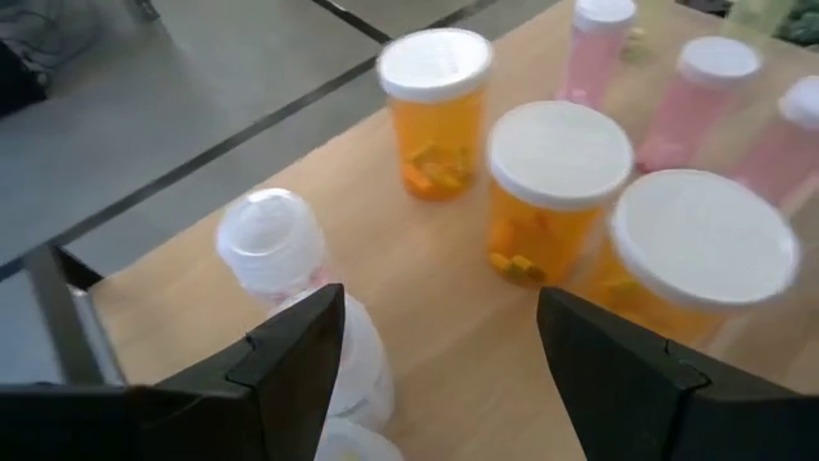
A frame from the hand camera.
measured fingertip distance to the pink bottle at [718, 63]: 0.15 m
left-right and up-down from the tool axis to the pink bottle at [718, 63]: 0.11 m right and 0.06 m up
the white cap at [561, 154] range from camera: 0.13 m
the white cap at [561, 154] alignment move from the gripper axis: 0.04 m right and 0.03 m up
